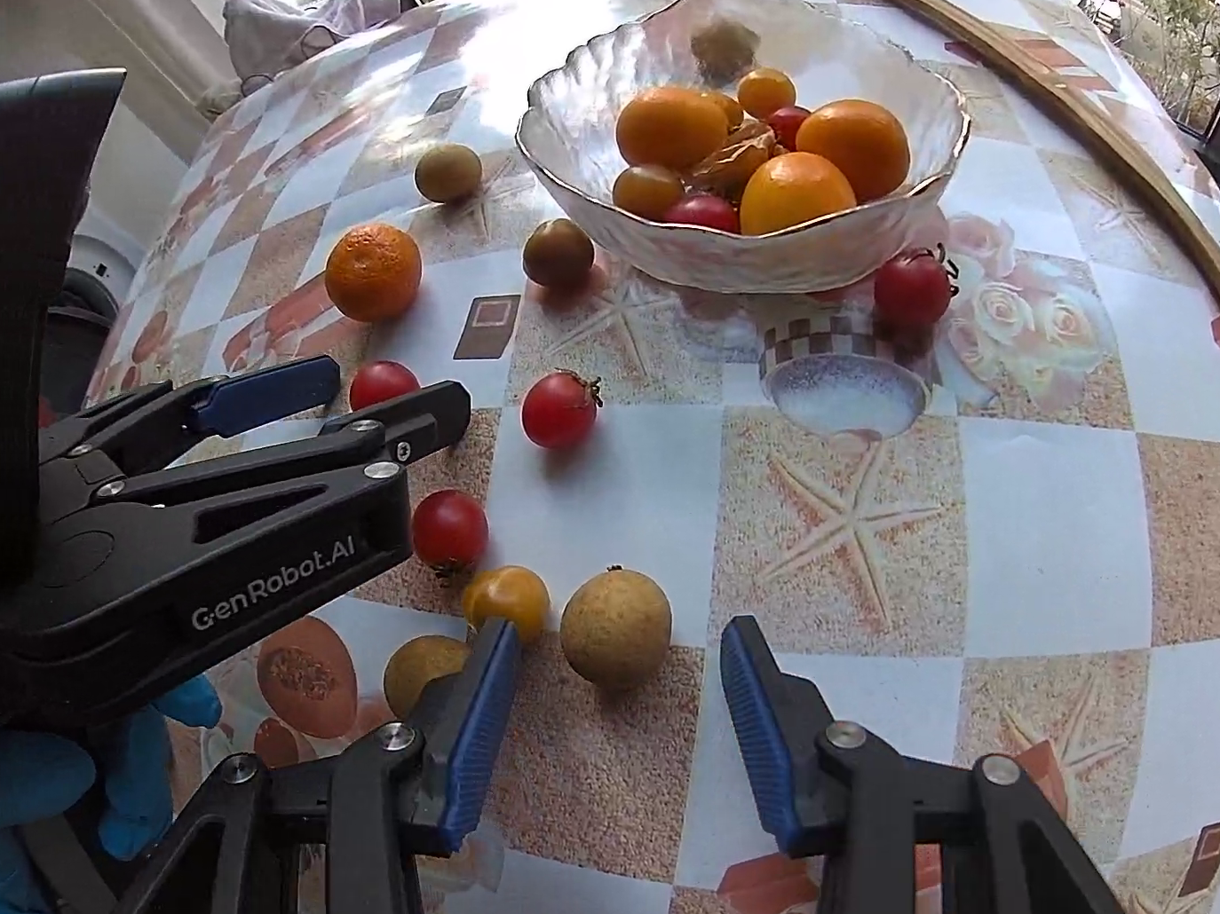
Q: When the mandarin at (372,267) is pulled away from the red cherry tomato at (559,407), which side of the mandarin at (372,267) goes first, right or left?
A) left
B) right
A: A) left
Q: From the camera's view, a person staring at the red cherry tomato at (559,407) hears 'look at the mandarin at (372,267)'. Which way do they turn, right or left?
A) right
B) left
A: B) left
